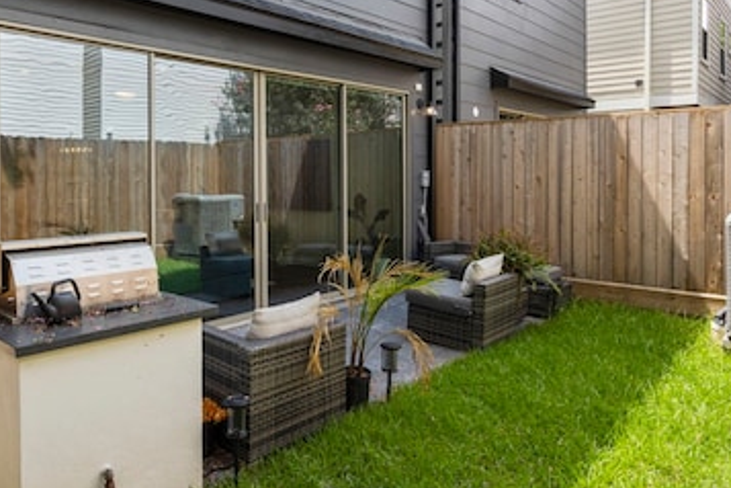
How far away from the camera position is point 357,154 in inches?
245

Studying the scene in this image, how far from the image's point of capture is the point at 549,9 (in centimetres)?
960

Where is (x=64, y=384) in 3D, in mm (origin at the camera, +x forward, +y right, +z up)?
(2137, -1083, -499)

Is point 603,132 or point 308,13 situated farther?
point 603,132

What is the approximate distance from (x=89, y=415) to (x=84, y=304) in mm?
424

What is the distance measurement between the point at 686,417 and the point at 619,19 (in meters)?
11.2

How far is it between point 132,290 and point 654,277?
16.9ft

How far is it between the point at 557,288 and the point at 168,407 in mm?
4024

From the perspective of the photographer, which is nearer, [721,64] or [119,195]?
[119,195]

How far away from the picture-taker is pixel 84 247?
2.49m

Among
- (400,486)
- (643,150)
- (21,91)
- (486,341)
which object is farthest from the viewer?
(643,150)

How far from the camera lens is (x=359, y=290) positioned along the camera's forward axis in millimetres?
3534

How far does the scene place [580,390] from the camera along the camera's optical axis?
3.94 m

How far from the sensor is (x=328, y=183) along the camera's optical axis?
5.87 metres

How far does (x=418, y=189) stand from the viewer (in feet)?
23.5

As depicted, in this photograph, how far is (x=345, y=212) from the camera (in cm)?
612

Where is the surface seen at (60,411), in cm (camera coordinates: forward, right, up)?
(214, -109, -59)

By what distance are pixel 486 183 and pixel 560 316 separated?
6.06 feet

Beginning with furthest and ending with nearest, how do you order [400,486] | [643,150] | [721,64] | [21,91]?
[721,64]
[643,150]
[21,91]
[400,486]

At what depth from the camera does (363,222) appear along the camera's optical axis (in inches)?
252

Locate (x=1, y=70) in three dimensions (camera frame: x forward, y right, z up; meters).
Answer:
(3.26, -2.13, 1.01)

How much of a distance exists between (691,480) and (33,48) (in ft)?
13.4

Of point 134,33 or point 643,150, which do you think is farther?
point 643,150
